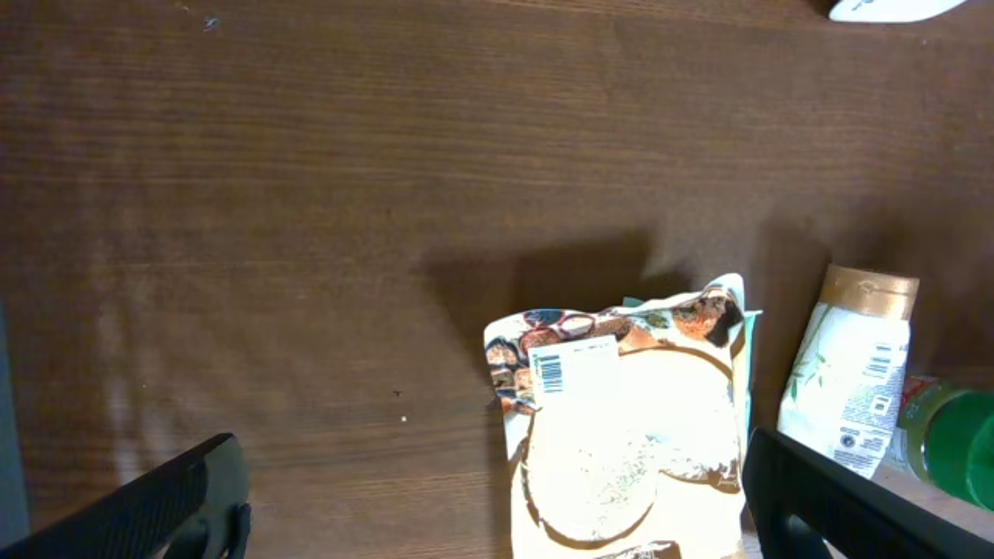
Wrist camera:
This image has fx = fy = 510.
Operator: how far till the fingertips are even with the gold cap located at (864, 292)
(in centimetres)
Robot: 20.2 cm.
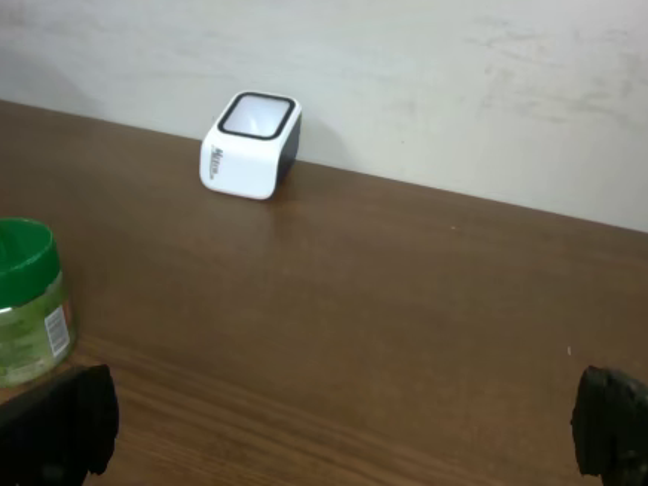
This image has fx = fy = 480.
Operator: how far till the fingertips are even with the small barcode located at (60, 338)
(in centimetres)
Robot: 17.1 cm.
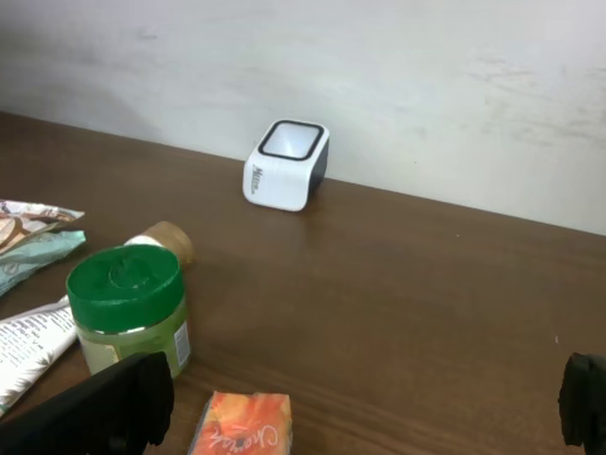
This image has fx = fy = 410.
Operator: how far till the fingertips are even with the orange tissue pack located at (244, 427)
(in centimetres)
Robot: 9.7 cm.
